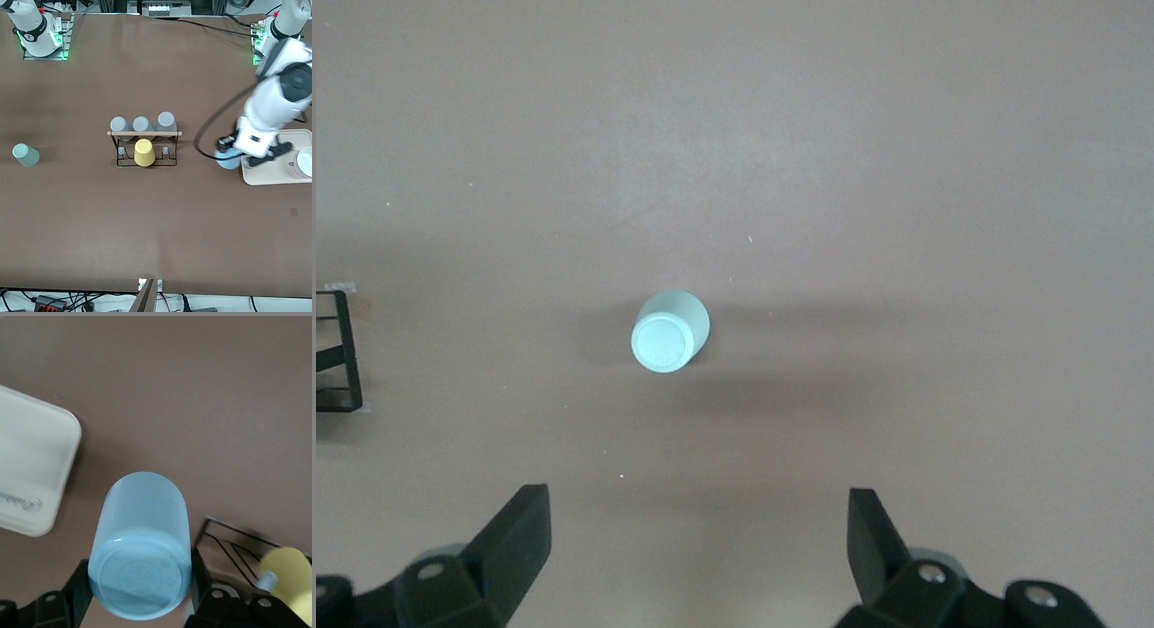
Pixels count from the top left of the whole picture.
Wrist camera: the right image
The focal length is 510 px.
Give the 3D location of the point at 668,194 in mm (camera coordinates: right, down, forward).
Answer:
(-69, -122, 506)

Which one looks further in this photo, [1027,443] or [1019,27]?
[1027,443]

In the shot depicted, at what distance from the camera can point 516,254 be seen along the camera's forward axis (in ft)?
1.697

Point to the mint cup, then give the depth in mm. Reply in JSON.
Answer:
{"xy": [669, 333], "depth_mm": 445}

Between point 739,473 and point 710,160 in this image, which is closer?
point 710,160

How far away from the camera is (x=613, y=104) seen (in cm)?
49.0

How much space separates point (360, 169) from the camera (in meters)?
0.502

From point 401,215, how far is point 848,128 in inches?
18.00

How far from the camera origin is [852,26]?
47.7cm

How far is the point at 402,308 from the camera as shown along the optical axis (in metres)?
0.528

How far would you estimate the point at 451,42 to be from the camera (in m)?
0.480

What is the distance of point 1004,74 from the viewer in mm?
483

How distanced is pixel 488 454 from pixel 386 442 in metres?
0.114

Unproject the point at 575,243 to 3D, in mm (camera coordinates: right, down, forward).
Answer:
(-165, -75, 515)

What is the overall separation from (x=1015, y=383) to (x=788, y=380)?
245mm

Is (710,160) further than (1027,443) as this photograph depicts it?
No

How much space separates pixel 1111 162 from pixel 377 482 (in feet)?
2.786

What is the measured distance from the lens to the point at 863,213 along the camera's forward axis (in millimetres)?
508
